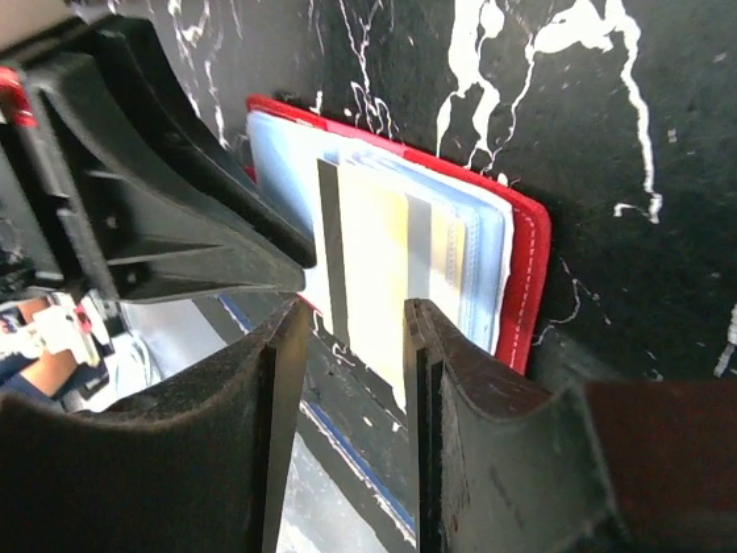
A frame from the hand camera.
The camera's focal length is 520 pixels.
From the hand's current position, the dark-red cover at <532, 224> is to the right.
The dark-red cover at <532, 224> lies ahead of the gripper tips, along the gripper axis, by 12 mm.
